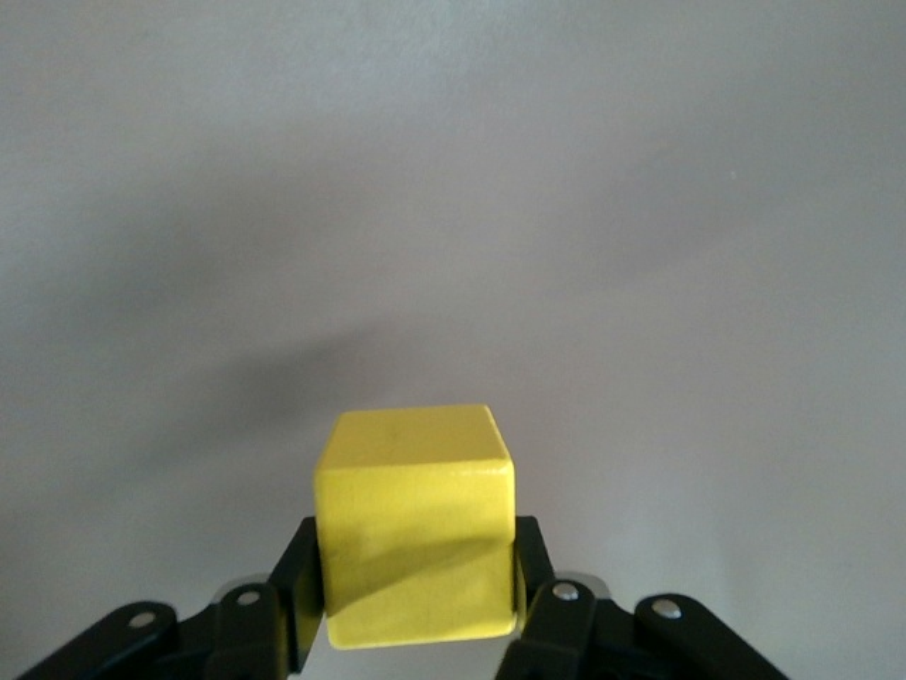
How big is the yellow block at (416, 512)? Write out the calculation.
Actual span ~ 6.2 cm
Endpoints: (409, 410), (425, 642)
Span in the image = sqrt((425 - 409)**2 + (642 - 410)**2) = 233 px
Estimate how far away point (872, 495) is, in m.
0.50
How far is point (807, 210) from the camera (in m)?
0.37
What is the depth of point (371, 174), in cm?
30.2
